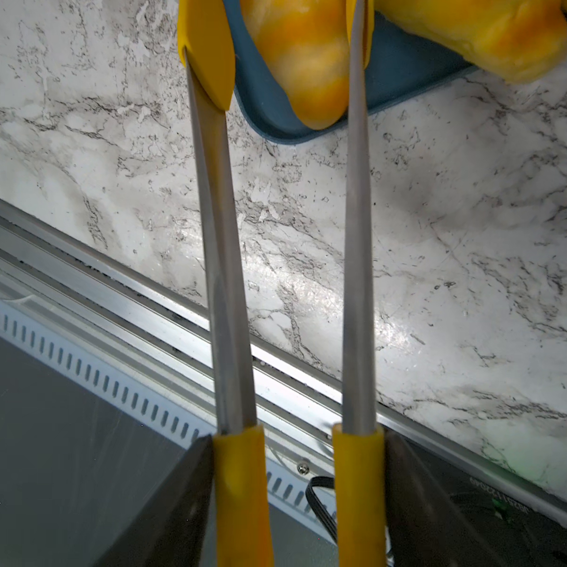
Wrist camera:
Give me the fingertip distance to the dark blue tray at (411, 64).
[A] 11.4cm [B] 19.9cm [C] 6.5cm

B

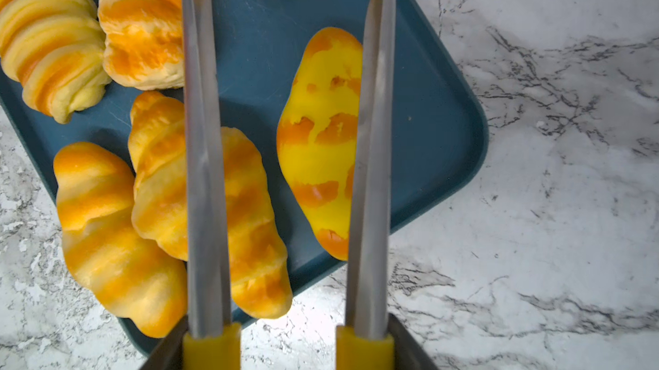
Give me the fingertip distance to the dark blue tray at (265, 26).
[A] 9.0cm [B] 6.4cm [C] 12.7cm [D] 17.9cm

D

